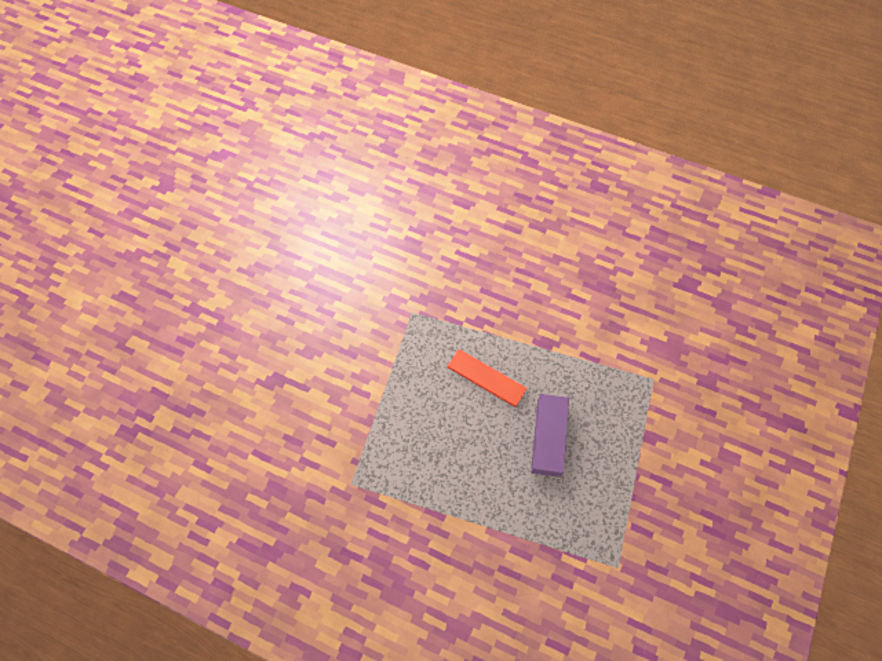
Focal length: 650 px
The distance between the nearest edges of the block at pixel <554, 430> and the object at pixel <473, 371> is 2 centimetres.
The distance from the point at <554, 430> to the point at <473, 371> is 13 centimetres.
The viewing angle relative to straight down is 23 deg.
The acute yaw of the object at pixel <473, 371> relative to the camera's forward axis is 56 deg.
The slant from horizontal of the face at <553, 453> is 0 deg.
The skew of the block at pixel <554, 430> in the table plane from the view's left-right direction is 82 deg.
